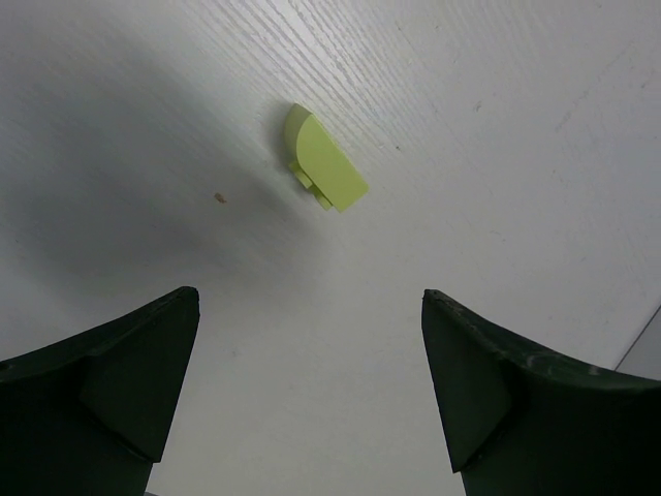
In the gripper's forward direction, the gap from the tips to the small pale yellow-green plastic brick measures 6.8 cm.
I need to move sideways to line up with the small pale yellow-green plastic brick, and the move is 0.5 cm right.
